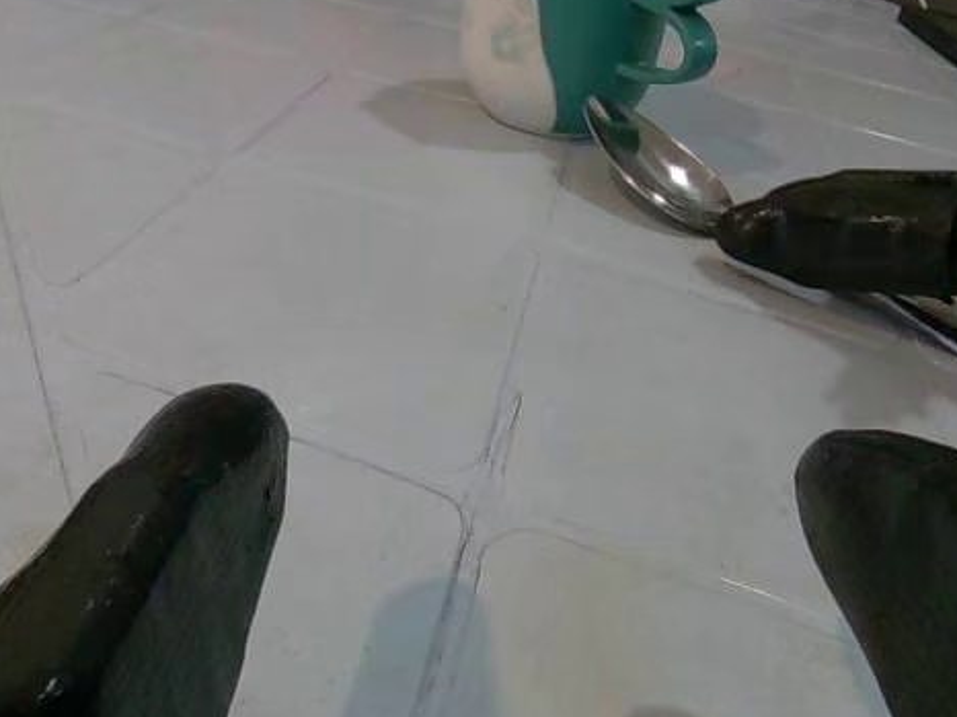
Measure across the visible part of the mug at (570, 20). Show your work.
Actual size ≈ 8.7 cm
Edge pixels: (463, 20), (705, 20)
Apparent size = 705 - 463 = 242 px
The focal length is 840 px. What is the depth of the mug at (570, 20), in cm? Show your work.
Distance from the camera = focal length · actual size / apparent size = 840 · 8.7 / 242 = 30.2 cm
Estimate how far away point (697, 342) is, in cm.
22.1
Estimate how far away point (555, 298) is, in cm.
22.7
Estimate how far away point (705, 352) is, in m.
0.217
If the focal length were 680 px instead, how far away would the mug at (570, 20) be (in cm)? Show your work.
Distance from the camera = focal length · actual size / apparent size = 680 · 8.7 / 242 = 24.4 cm
